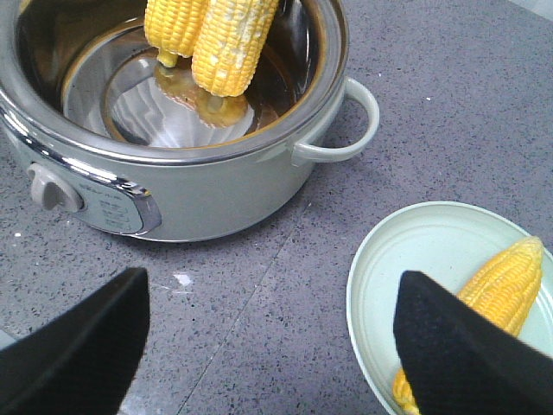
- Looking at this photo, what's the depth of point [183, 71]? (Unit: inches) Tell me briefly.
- Estimated at 14.1 inches.
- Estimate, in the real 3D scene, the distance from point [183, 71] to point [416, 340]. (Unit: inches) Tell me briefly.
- Approximately 12.2 inches.
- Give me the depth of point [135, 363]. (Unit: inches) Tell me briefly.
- Somewhere near 4.3 inches.
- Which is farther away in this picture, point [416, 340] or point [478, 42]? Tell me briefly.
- The more distant is point [478, 42].
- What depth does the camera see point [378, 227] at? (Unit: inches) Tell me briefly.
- 13.9 inches or so.
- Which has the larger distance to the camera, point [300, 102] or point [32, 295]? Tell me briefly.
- Point [32, 295], it's more distant.
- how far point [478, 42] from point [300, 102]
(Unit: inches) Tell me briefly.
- Straight line: 14.5 inches.
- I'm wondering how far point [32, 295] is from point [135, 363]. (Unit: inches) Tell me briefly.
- Around 10.2 inches, point to point.
